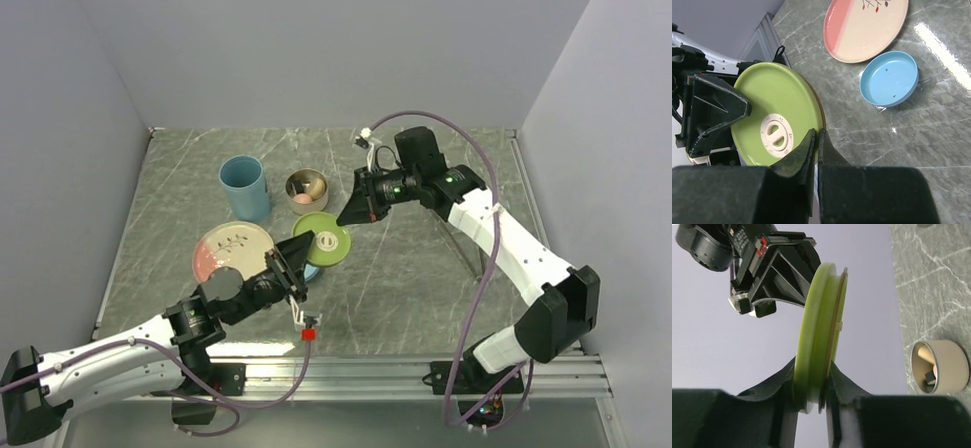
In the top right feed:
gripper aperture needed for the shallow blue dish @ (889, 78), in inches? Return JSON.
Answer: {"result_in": 4.4}
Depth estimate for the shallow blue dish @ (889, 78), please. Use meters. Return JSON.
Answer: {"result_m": 0.366}
